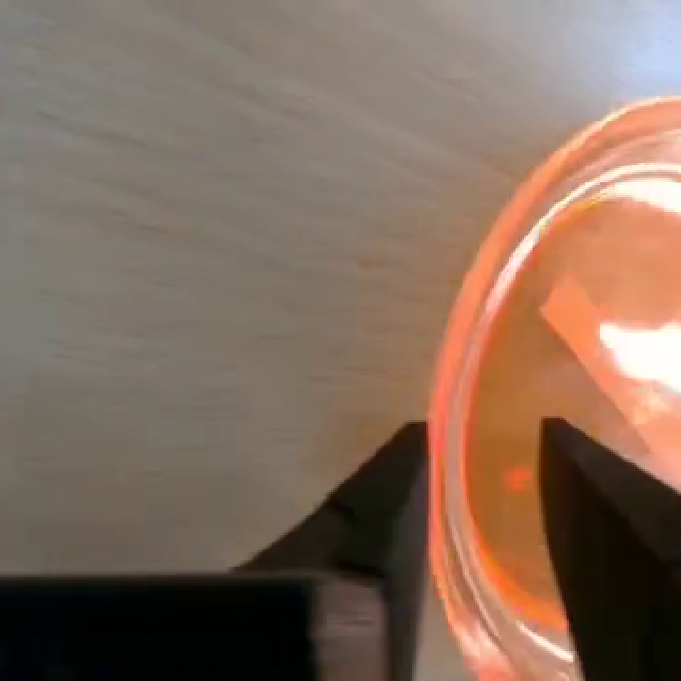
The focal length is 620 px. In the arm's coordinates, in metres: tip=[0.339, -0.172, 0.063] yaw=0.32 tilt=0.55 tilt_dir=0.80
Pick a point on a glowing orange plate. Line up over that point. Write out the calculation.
Glowing orange plate: at (646, 360)
Going straight down, the gripper lands at: (416, 410)
Error right in the image: about 0.065 m
Error up in the image: about 0.007 m
Image right, in the arm's axes = (cos(yaw), sin(yaw)) = (cos(0.32), sin(0.32)) = (0.949, 0.315)
Image up, in the arm's axes = (-sin(yaw), cos(yaw)) = (-0.315, 0.949)
Move = error right * image right + error up * image up = 0.065 * (0.949, 0.315) + 0.007 * (-0.315, 0.949) = (0.059, 0.027) m
Target = tip + move = (0.339, -0.172) + (0.059, 0.027) = (0.398, -0.145) m
Distance to move = sqrt(0.059^2 + 0.027^2) = 0.065 m
Lined up already (within 0.02 m)? 0.065 >= 0.02, so no
